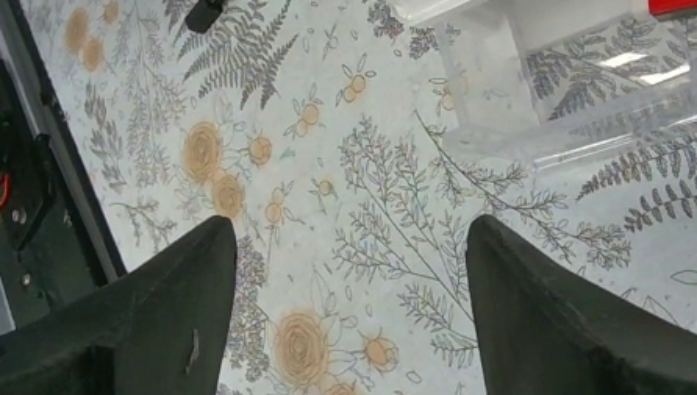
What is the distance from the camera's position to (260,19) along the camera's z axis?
0.409 meters

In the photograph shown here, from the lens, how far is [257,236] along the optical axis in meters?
0.399

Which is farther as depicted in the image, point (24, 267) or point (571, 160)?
point (24, 267)

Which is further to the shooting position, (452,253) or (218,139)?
(218,139)

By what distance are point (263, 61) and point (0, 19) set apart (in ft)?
1.319

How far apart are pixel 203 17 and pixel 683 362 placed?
0.407m

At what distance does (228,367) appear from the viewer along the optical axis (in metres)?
0.410

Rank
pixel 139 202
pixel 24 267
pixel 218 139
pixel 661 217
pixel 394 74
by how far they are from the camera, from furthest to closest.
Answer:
pixel 24 267, pixel 139 202, pixel 218 139, pixel 394 74, pixel 661 217

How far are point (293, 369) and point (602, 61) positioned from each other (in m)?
0.226

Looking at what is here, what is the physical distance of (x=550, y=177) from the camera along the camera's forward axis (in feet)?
0.929

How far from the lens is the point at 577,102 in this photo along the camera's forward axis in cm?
27.7

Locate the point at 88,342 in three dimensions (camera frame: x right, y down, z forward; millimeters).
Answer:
(-30, 17, 80)

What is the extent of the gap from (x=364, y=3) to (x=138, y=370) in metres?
0.300

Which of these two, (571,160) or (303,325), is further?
(303,325)

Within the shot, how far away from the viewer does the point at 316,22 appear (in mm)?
378

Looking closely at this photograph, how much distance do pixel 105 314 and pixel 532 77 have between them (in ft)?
0.780

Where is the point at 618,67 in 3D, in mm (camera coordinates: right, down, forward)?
(108, -52, 266)

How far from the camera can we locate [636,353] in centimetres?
7.4

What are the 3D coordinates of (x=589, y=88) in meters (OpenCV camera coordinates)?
(0.099, -0.045, 0.273)

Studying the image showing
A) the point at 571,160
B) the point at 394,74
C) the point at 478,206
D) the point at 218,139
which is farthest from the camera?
the point at 218,139

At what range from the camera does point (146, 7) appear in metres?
0.496

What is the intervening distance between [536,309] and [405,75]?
10.02 inches

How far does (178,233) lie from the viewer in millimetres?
451
